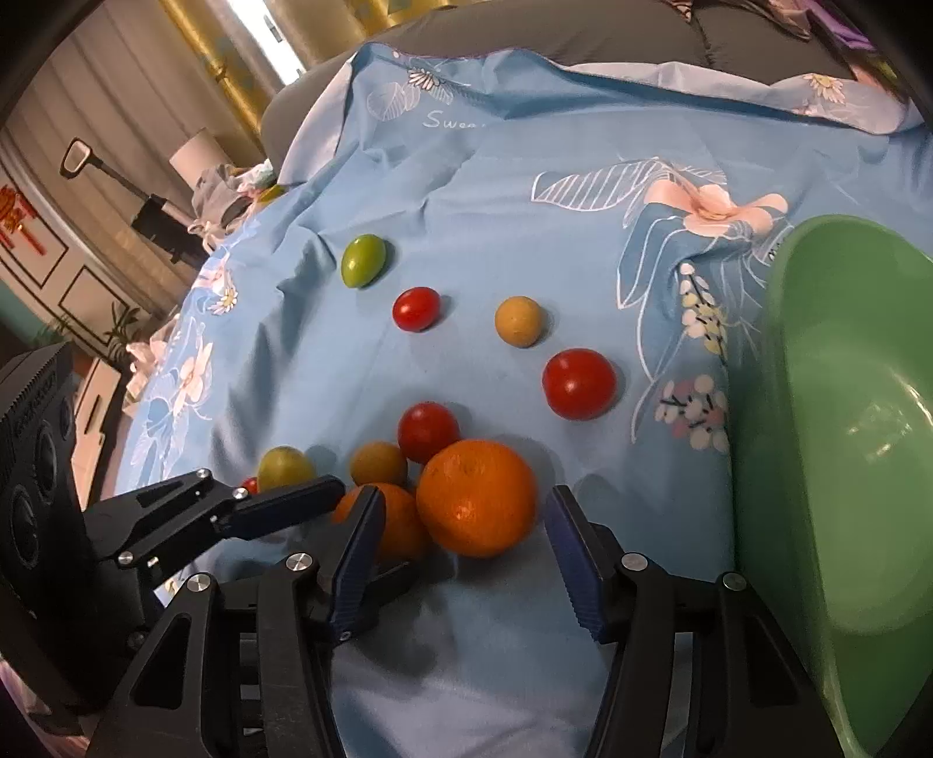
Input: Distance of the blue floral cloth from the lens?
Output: approximately 7.5 inches
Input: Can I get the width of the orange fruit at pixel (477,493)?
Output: approximately 1.7 inches
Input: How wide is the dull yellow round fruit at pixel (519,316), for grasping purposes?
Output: approximately 1.0 inches
